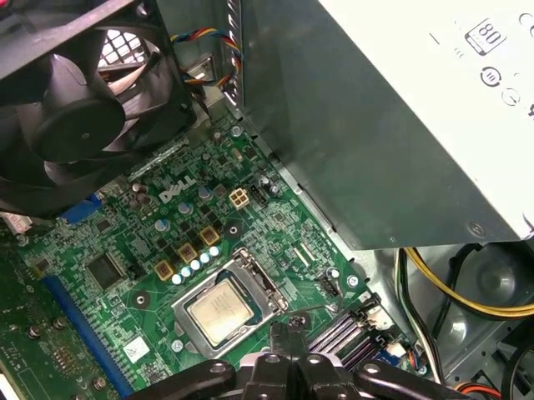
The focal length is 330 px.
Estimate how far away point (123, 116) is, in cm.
14.0
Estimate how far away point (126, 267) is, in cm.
21.8
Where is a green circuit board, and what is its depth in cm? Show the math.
Pixel: (275, 227)
Opposite edges: (97, 335), (299, 199)
Size in the image = sqrt((299 - 97)^2 + (335 - 199)^2) = 244 px
True size: about 16.0 cm
Distance = focal length * true size / size in the image = 330 * 16.0 / 244 = 21.6 cm
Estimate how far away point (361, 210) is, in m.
0.175
